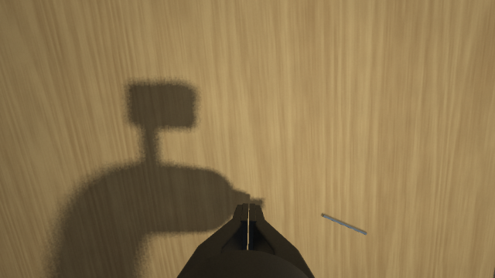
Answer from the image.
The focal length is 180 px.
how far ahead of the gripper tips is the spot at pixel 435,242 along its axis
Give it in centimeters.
About 3 cm

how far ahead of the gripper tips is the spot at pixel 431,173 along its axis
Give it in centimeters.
About 2 cm

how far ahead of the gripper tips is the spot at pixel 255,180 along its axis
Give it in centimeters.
About 3 cm

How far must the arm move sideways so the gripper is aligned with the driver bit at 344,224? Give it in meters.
Right by 0.10 m

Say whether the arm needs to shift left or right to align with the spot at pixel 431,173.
Right

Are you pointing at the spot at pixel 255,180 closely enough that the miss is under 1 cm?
No

